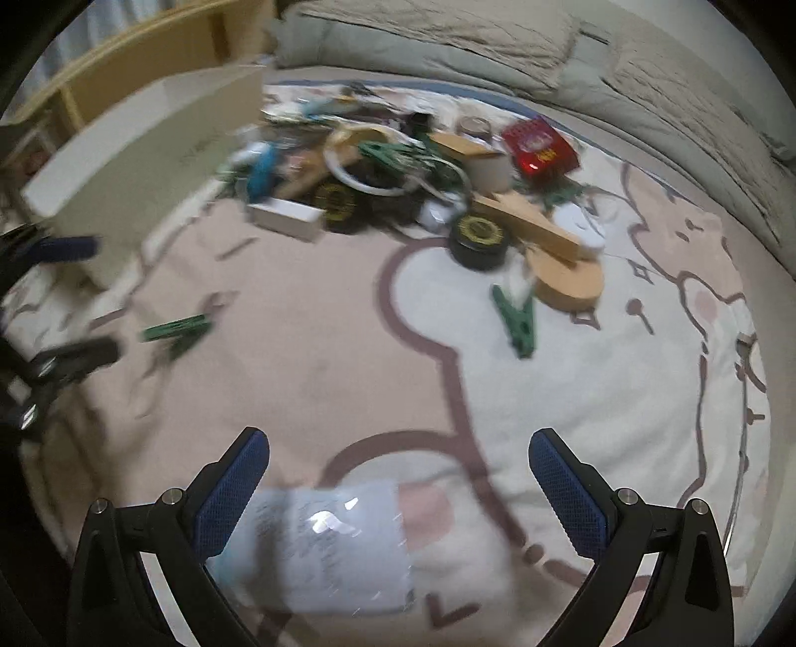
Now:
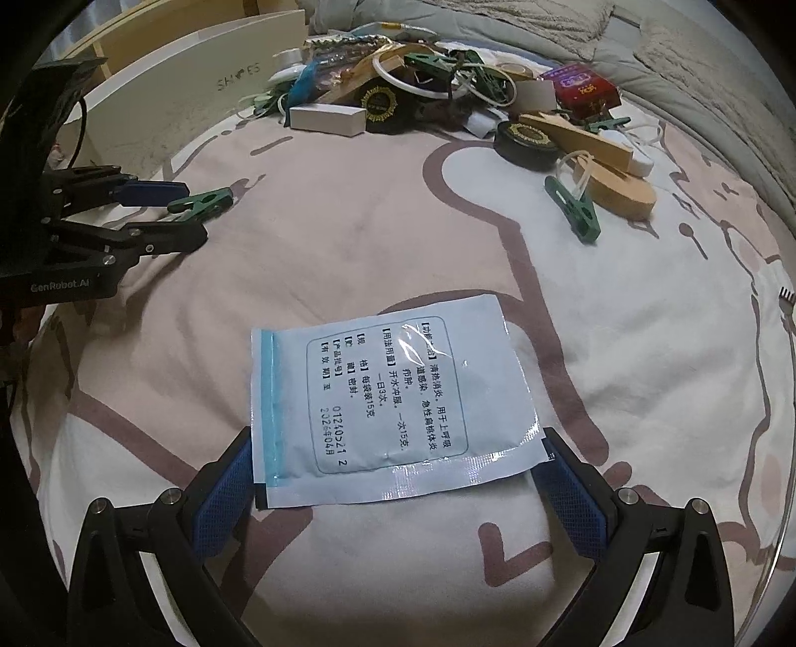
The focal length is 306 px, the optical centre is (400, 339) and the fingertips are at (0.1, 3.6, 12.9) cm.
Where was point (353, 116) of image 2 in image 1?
[310, 222]
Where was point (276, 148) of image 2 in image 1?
[241, 254]
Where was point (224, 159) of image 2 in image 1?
[194, 262]
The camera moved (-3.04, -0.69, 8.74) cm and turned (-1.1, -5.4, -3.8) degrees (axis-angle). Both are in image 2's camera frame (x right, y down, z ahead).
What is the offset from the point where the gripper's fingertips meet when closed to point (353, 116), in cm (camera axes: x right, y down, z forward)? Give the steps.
Same point in image 1: (310, 222)
Lens distortion: too large to triangulate
Estimated depth ≈ 18.5 cm
Right of the camera ≈ -3.5 cm
Down from the camera ≈ -17.0 cm
Offset = (right, down, depth) - fingertips = (-3.5, -17.0, 18.5) - (0.1, 3.6, 12.9) = (-3.6, -20.6, 5.6) cm
If I closed now, would that point be between the fingertips? no
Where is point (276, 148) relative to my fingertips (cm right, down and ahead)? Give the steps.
Same point in image 1: (241, 254)
Lens distortion: too large to triangulate
Estimated depth ≈ 19.2 cm
Right of the camera ≈ -9.8 cm
Down from the camera ≈ -15.0 cm
Offset = (right, down, depth) - fingertips = (-9.8, -15.0, 19.2) - (0.1, 3.6, 12.9) = (-9.9, -18.6, 6.3) cm
If I closed now, would that point be between the fingertips? no
